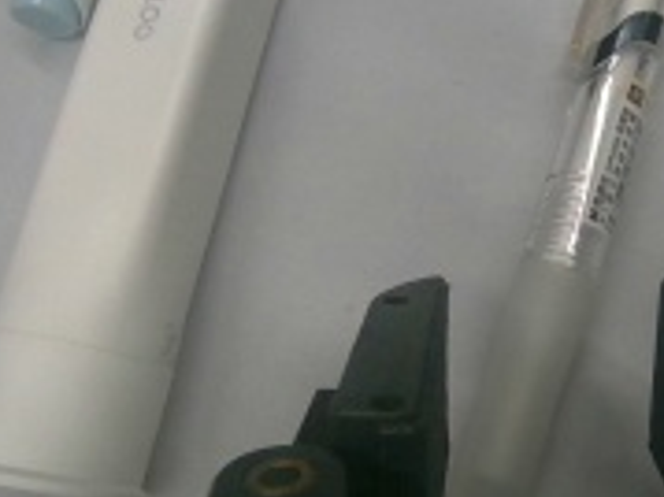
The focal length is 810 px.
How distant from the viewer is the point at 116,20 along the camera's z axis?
4.90 inches

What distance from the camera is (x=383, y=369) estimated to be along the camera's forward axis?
7.6 centimetres

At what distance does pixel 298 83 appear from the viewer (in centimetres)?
13.9

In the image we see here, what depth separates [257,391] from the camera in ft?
0.40

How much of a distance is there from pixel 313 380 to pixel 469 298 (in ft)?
0.09

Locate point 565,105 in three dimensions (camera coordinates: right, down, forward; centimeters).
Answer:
(3.8, -2.3, 12.7)

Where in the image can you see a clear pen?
[591, 161]

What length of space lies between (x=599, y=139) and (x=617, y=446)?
0.148 feet

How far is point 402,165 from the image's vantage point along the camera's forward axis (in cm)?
13.0

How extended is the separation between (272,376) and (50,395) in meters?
0.03

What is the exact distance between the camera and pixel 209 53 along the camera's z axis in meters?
0.12

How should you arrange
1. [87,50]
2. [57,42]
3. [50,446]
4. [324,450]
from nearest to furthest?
[324,450], [50,446], [87,50], [57,42]

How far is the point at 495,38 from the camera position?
134mm

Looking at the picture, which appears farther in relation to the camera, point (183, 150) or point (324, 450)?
point (183, 150)

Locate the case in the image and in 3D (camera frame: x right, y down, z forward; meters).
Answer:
[116, 209], at (-0.028, -0.005, 0.114)

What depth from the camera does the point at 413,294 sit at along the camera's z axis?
9.3cm

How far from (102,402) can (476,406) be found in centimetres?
5.0

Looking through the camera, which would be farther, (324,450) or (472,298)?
(472,298)

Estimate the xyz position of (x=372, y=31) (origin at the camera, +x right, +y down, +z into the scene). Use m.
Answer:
(0.007, -0.036, 0.139)
